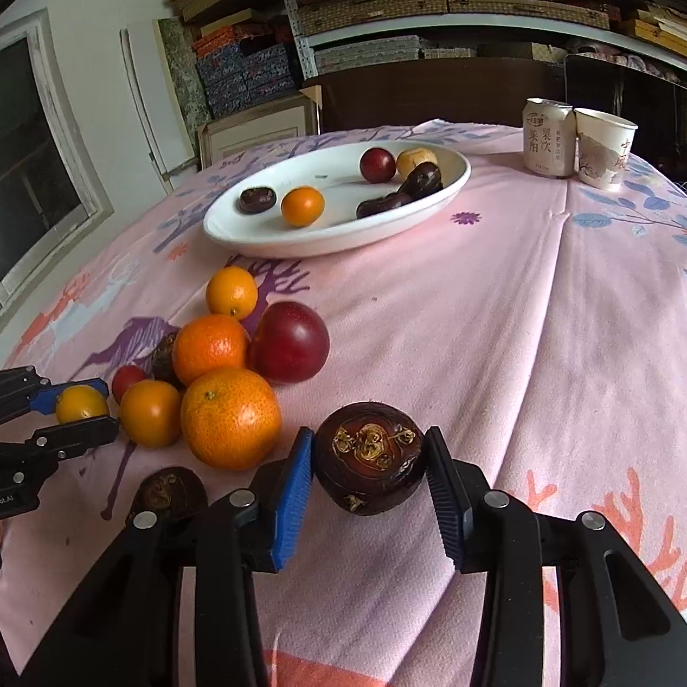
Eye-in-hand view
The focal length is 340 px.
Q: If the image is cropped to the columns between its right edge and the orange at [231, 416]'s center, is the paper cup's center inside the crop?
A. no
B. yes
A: B
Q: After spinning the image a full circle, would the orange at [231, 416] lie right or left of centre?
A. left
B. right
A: A
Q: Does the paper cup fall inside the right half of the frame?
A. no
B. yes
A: B
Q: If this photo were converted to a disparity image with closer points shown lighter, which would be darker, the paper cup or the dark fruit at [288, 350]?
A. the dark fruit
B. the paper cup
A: B
